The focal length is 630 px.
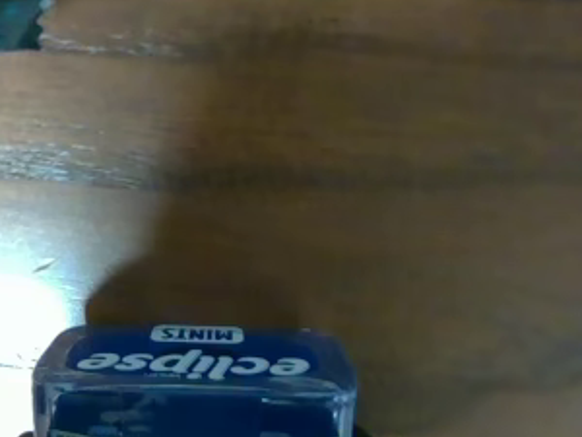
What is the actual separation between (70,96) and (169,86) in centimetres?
1.4

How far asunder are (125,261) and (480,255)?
0.051 metres

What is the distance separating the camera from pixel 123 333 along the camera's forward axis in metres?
0.082

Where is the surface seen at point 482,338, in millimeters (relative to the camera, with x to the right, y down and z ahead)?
(27, 18, 97)

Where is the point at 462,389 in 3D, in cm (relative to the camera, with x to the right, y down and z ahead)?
(2.5, 2.6, 9.9)

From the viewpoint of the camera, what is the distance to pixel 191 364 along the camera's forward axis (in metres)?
0.074

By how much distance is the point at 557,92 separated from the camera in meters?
0.091

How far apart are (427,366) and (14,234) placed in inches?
2.54

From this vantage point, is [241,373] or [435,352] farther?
[435,352]

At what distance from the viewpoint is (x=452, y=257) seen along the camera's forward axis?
9.5 centimetres

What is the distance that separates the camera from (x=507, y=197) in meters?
0.094

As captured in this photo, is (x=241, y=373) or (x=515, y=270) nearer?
(x=241, y=373)

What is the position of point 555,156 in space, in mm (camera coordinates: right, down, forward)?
(35, -8, 93)

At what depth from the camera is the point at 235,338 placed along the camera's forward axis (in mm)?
83

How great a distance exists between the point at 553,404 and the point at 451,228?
0.105 ft

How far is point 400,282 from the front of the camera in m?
0.095

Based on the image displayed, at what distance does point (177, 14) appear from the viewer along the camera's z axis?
8.5cm

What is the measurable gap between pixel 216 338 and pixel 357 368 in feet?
0.083

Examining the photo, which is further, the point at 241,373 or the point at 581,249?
the point at 581,249

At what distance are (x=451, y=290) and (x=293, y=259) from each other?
0.076ft

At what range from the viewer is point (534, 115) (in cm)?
9.2
